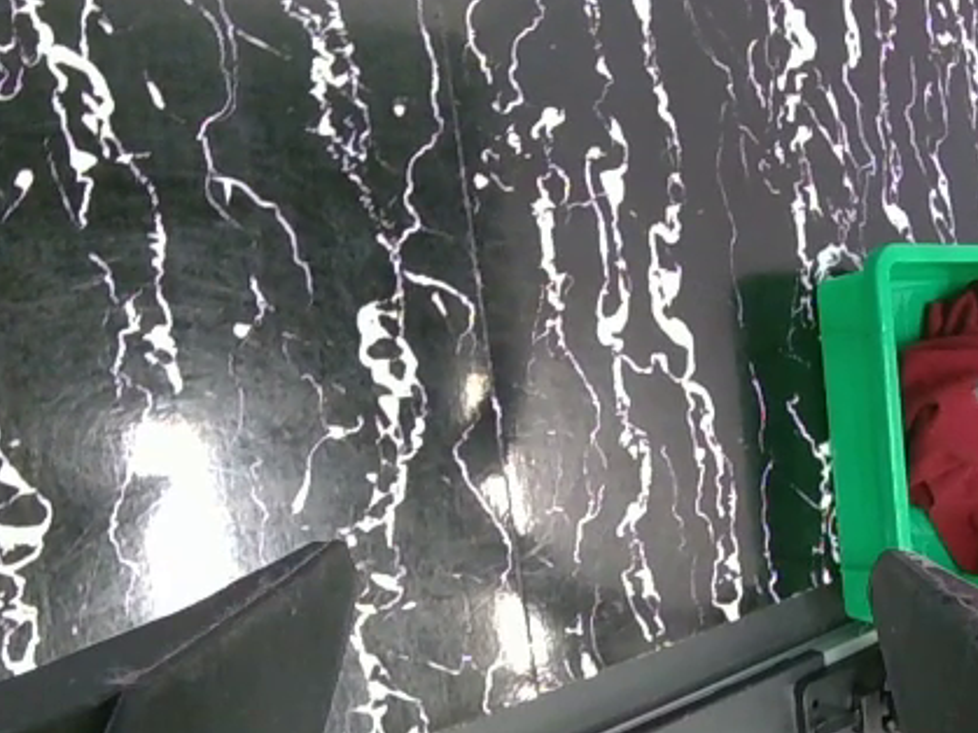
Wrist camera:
**Does the green tray at (871, 306) lie closer than 20 centimetres to the tips of the claw?
(A) No
(B) Yes**
A

